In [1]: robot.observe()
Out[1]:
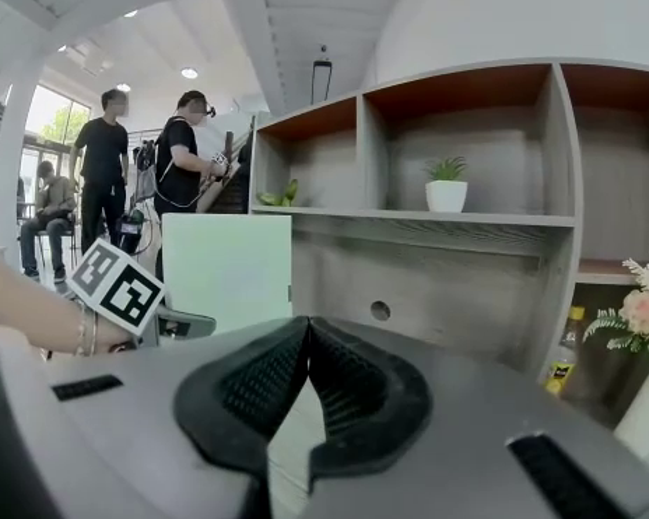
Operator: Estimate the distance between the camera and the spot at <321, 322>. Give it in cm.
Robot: 10.8 cm, roughly.
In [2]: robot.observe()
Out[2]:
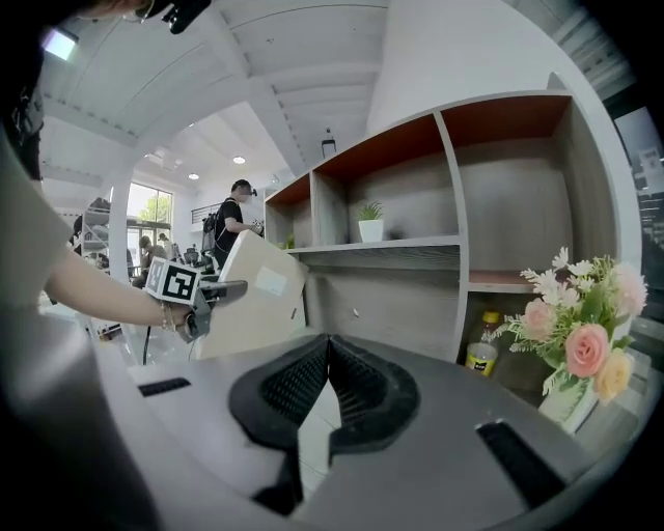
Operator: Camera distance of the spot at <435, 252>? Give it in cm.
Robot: The depth is 30.0 cm.
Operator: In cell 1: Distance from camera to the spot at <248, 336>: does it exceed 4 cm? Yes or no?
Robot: Yes.
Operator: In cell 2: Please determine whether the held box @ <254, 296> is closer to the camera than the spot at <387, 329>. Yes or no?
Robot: Yes.
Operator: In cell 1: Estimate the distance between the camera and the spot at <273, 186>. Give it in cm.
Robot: Depth: 55.0 cm.
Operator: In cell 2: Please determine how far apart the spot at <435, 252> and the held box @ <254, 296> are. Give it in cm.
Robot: It comes to 41.9 cm.
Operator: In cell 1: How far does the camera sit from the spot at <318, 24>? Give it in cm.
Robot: The spot at <318, 24> sits about 122.9 cm away.
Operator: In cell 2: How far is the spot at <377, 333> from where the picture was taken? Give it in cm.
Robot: Around 43.3 cm.
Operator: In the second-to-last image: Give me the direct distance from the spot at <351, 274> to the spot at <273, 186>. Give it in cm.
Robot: The distance is about 31.8 cm.
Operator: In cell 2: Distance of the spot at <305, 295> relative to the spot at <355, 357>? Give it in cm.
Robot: It's about 60.8 cm.
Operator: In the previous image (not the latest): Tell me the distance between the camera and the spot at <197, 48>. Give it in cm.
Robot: It's about 234.8 cm away.
